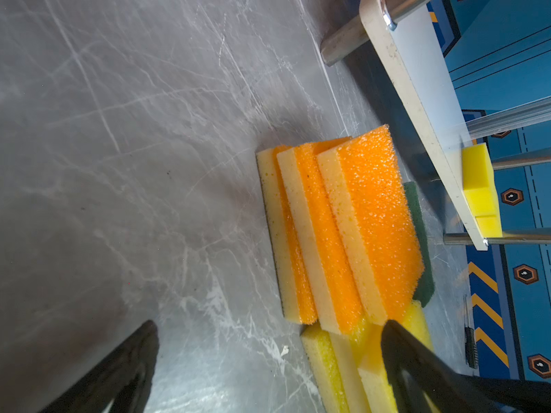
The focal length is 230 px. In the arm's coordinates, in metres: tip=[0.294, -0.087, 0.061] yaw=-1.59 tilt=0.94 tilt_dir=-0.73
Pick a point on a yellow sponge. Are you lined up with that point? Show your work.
Yellow sponge: pixel (317, 343)
Where the gripper would land if it went straight down: (207, 313)
Offset right in the picture ≈ 0.082 m
Offset up in the picture ≈ -0.030 m
Picture right, in the arm's axes = (cos(yaw), sin(yaw)) = (cos(-1.59), sin(-1.59)) = (-0.019, -1.000)
Picture up, in the arm's axes = (-sin(yaw), cos(yaw)) = (1.000, -0.019)
Move = offset right * picture right + offset up * picture up = 0.082 * (-0.019, -1.000) + (-0.030) * (1.000, -0.019) = (-0.032, -0.081) m
Goal = tip + move = (0.294, -0.087) + (-0.032, -0.081) = (0.262, -0.168) m
Distance to move = sqrt((-0.032)^2 + (-0.081)^2) = 0.087 m
Lined up (within 0.02 m)? 0.087 >= 0.02, so no
